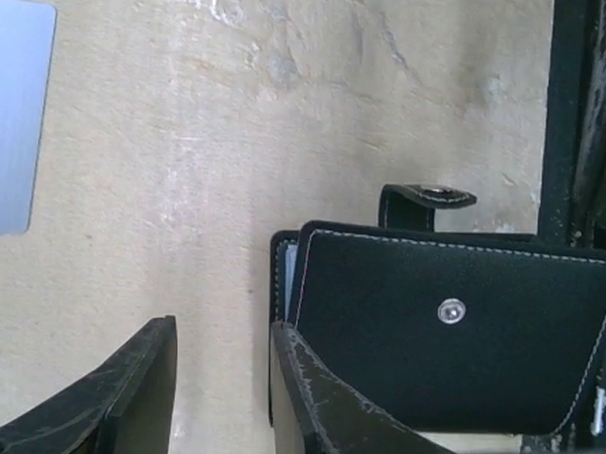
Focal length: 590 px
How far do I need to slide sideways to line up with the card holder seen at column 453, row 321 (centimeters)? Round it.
Right: 7 centimeters
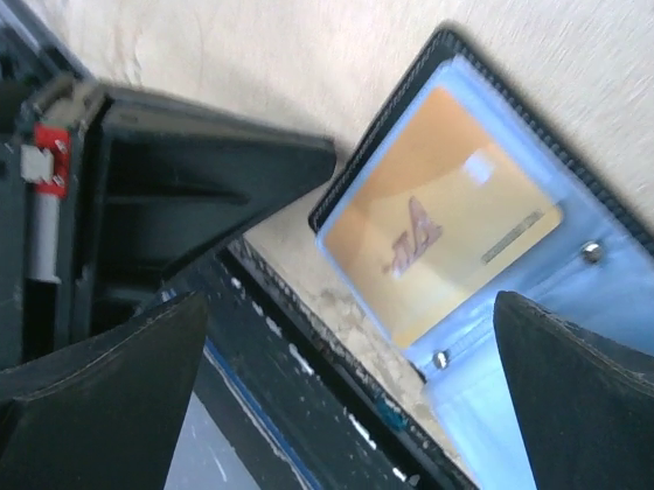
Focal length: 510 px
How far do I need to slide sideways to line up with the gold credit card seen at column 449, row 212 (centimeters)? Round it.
Right: 3 centimeters
